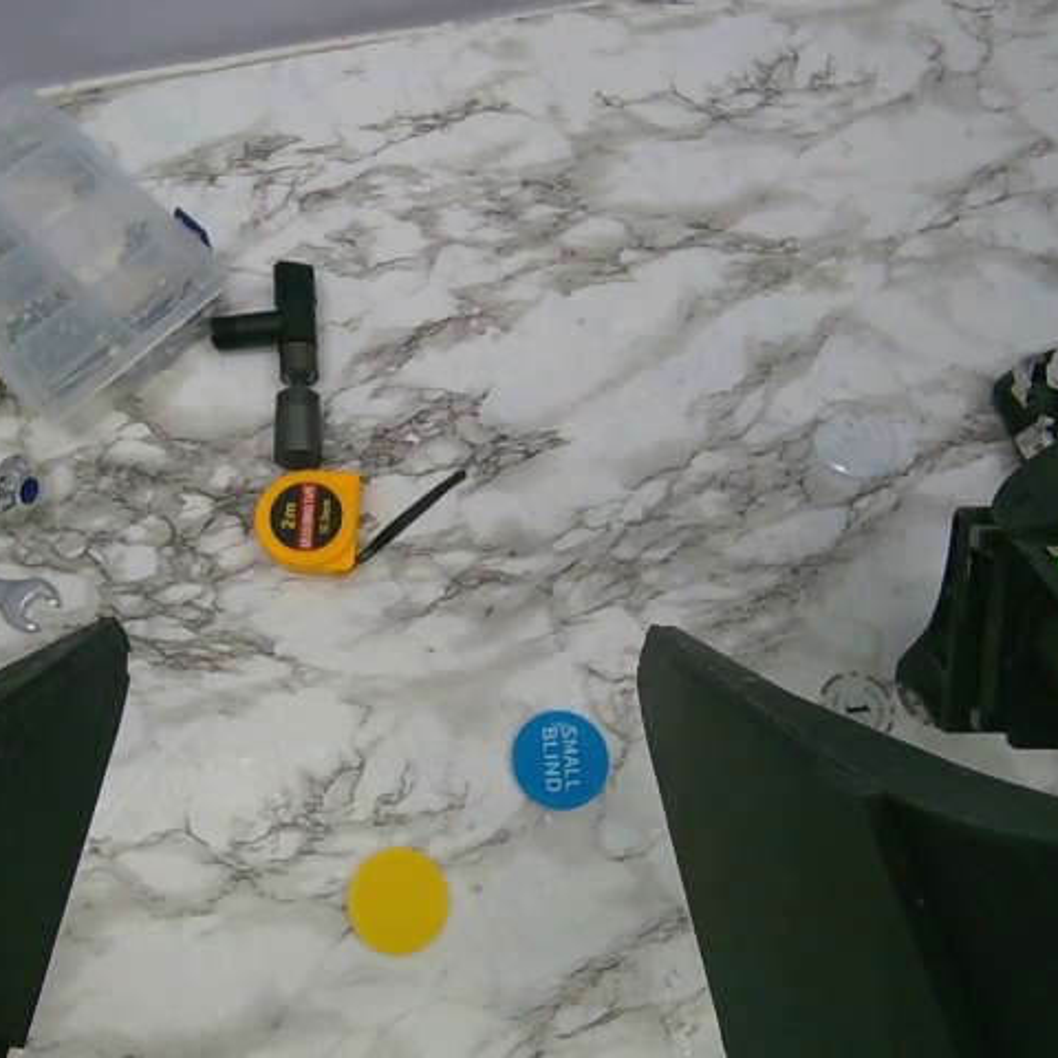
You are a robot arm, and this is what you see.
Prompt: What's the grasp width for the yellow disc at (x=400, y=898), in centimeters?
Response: 4.9

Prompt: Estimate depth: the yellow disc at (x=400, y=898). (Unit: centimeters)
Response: 42.8

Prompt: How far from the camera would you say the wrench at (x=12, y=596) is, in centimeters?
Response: 47.5

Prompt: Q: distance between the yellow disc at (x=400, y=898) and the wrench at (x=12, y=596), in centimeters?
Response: 26.5

